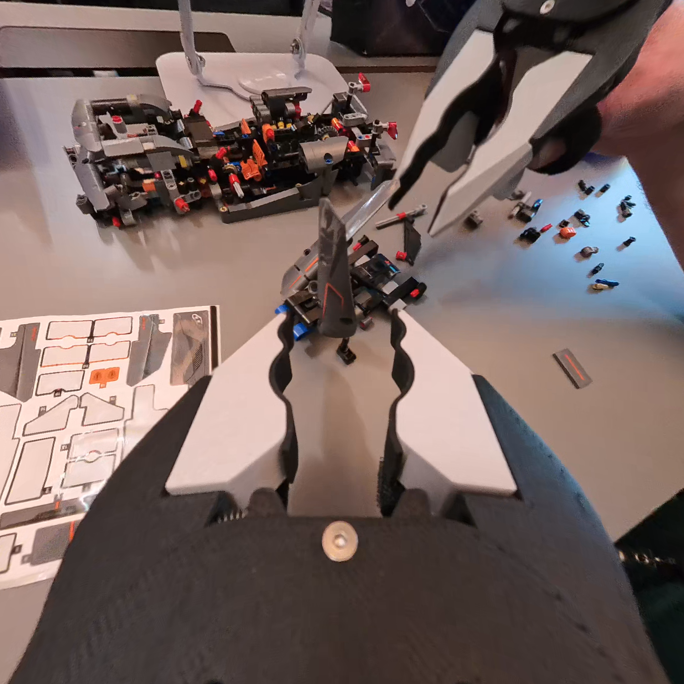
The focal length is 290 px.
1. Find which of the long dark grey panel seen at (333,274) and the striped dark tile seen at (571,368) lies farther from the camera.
The striped dark tile.
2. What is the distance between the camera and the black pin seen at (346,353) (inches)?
Approx. 8.2 in.
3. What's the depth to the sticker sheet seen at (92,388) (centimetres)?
Approx. 17.8 cm.
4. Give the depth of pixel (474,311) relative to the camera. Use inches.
Approx. 9.9 in.
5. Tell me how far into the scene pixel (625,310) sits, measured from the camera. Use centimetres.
Approx. 28.1 cm.
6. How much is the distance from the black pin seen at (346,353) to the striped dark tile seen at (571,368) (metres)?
Approx. 0.190 m.
